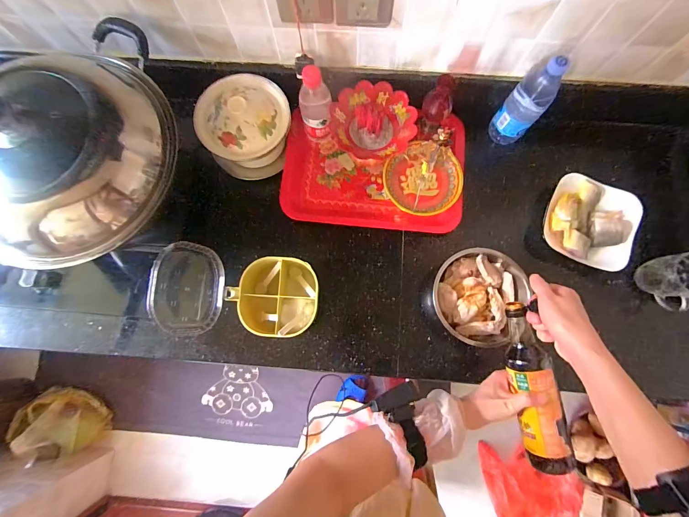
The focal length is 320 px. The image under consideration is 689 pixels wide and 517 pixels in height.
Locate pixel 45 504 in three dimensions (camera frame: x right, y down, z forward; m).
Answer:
(-0.931, 0.766, 0.993)

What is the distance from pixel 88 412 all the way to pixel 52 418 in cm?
10.5

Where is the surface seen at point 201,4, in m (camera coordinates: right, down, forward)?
(-0.237, -0.420, 0.528)

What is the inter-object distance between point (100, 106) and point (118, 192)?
0.429 feet

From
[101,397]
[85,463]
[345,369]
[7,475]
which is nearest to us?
[345,369]

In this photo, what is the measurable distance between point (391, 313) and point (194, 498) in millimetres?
1290

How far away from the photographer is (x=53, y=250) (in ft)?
1.742

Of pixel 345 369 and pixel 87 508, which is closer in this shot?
pixel 345 369

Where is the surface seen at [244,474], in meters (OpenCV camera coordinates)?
(-0.433, 0.933, 1.378)

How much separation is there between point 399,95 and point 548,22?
25.1 cm

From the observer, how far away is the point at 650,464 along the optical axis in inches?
12.08

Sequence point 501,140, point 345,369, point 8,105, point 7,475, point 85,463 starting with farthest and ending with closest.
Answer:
point 85,463, point 7,475, point 501,140, point 345,369, point 8,105

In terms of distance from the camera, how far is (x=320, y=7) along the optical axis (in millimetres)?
500

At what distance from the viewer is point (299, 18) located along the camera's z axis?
0.520 meters

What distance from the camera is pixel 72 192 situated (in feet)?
1.606

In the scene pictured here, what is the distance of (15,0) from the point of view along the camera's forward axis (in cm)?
54.0

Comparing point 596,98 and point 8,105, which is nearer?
point 8,105

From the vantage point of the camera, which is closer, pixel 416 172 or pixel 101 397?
pixel 416 172

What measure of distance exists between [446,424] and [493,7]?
0.626 metres

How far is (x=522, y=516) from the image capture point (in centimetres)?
125.3

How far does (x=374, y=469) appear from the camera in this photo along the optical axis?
401 mm

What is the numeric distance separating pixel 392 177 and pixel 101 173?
504mm

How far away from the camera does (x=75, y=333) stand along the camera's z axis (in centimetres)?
61.9
